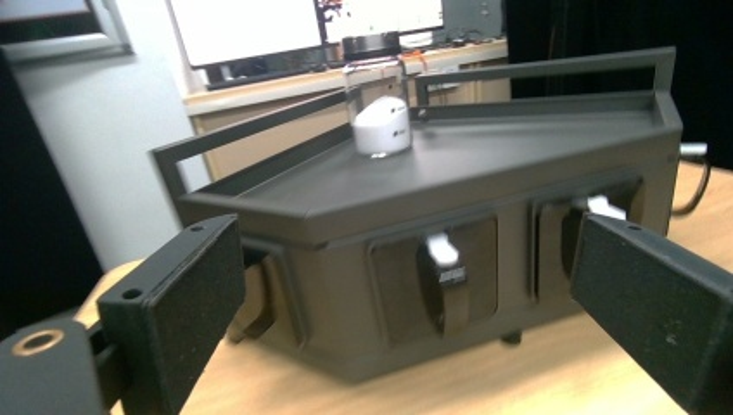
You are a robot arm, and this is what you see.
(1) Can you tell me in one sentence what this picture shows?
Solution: A robot gripper's dark jaws are in front of a dark, angular rack with several front panels and a clear container on top, standing on a wooden table in a room with screens behind it.
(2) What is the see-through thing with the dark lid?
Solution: A clear bottle or jar
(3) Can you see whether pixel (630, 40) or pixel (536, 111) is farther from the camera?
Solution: pixel (630, 40)
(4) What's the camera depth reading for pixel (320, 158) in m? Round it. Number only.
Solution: 0.33
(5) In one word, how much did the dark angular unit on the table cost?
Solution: Unknown
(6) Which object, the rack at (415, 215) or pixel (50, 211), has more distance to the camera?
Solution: pixel (50, 211)
